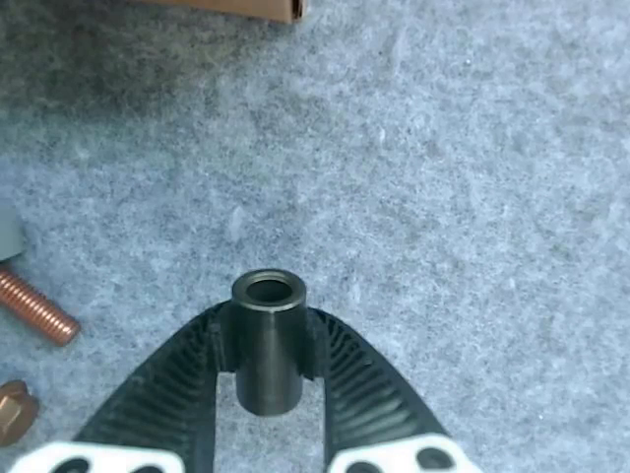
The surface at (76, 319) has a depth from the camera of 14.3 cm.
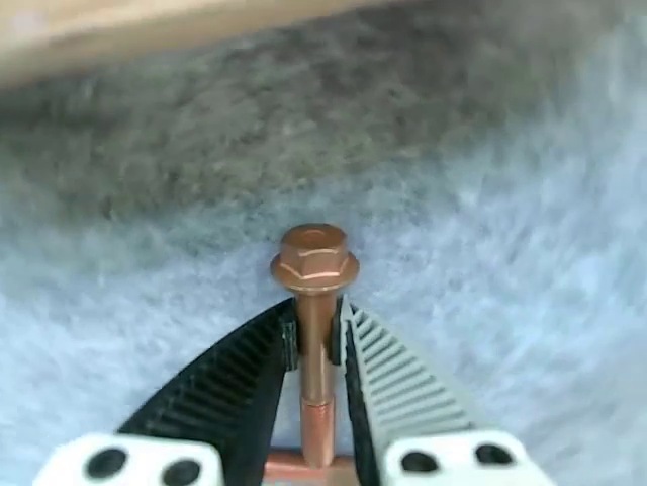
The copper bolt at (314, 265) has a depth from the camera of 10.0 cm.
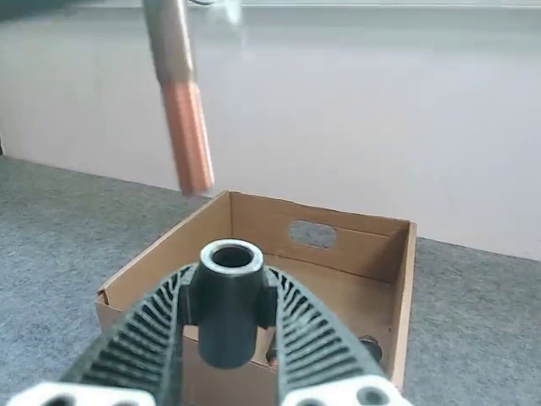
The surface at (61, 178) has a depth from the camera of 61.4 cm.
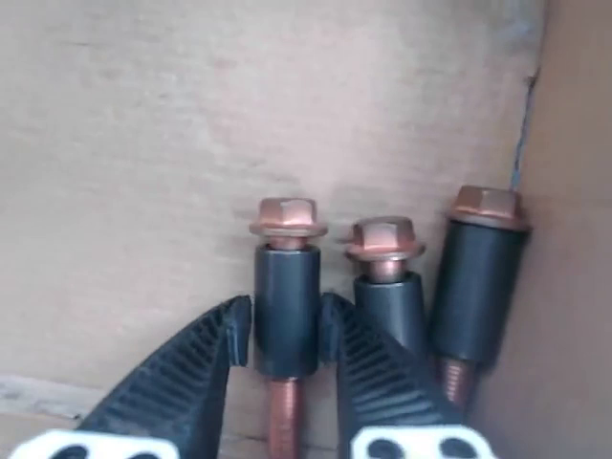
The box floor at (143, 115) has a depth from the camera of 13.8 cm.
